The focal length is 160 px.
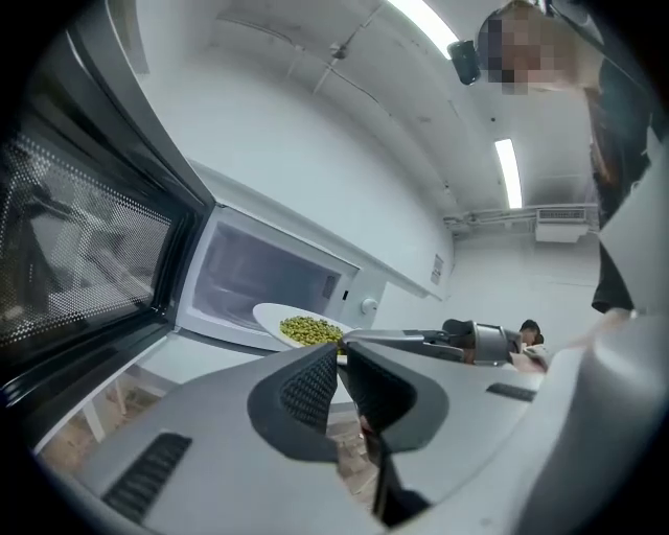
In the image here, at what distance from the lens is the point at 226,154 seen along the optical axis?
1031mm

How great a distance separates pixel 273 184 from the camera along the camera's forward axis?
50.05 inches

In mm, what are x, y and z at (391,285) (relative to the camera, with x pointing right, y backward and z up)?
(809, -2238, -261)

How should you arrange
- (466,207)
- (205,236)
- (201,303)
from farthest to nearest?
(466,207), (201,303), (205,236)

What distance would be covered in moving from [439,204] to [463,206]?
556 mm

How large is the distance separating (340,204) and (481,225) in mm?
2958

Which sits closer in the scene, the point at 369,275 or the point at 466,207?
the point at 369,275

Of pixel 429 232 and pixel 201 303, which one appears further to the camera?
pixel 429 232

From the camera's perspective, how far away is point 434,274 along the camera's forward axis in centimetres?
270.9

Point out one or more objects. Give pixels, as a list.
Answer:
- plate [274, 316]

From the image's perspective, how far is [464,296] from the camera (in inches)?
106.31

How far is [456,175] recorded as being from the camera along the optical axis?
78.02 inches

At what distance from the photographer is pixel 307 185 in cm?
142.6

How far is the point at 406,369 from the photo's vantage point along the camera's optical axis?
2.49 inches

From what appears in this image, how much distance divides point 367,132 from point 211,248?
8.080 ft

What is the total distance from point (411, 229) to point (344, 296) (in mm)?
2280

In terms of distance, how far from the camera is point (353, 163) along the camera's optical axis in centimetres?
166.7

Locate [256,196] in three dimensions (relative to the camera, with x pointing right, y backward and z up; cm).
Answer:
(-72.3, -127.4, 64.7)
